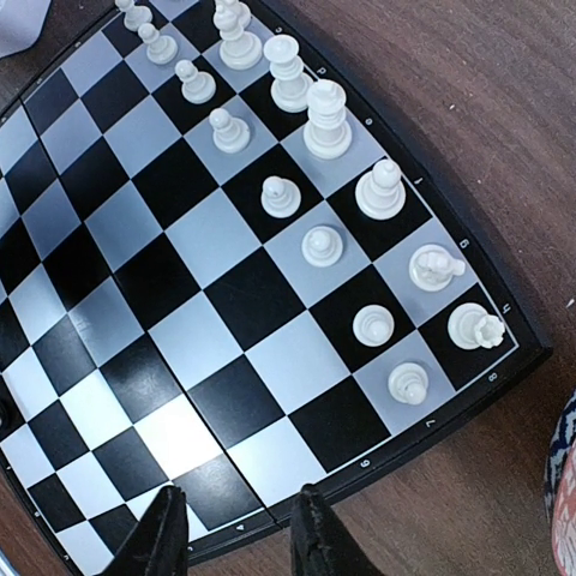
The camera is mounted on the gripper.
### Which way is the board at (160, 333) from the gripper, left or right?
From what I can see, left.

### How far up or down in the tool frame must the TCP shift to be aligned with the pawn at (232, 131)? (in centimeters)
It's 8.1 centimeters up in the gripper's frame.

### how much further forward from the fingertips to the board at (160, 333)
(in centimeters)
Something like 9.0 centimeters.

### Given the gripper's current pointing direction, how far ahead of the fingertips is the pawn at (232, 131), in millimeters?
About 110 millimeters, forward only.

